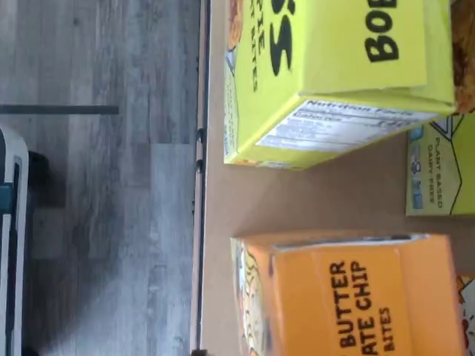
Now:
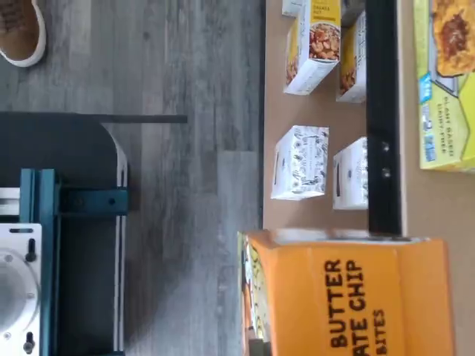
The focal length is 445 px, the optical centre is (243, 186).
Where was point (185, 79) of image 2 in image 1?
[117, 67]
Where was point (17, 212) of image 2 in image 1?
out of view
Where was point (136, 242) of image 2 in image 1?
[60, 240]
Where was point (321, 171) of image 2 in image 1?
hidden
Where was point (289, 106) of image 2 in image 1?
hidden
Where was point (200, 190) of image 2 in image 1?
[131, 185]
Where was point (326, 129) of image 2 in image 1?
hidden
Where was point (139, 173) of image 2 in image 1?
[66, 167]
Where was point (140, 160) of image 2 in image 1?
[67, 153]
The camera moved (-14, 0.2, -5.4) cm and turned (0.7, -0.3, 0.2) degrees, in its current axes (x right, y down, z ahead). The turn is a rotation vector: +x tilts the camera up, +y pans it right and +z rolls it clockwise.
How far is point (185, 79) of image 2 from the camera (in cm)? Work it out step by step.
Same point in image 1: (117, 67)
Lens distortion: small
Without the rotation = (117, 67) rotated by (-0.7, 0.3, -0.2) degrees = (120, 73)
Parallax in x = 120 − 185 = -65 px
Pixels from centre = 120 − 243 = -123 px
Depth = (focal length × move right − pixels from centre × move ahead) / parallax = (445 × (-14) − (-123) × (-5.4)) / (-65) = (-6230 − 664.2) / (-65) = -6894.2 / (-65) = 106.1 cm
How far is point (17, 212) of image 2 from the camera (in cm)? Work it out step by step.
Same point in image 1: out of view, so can't triangulate
Estimated depth ≈ 65.5 cm
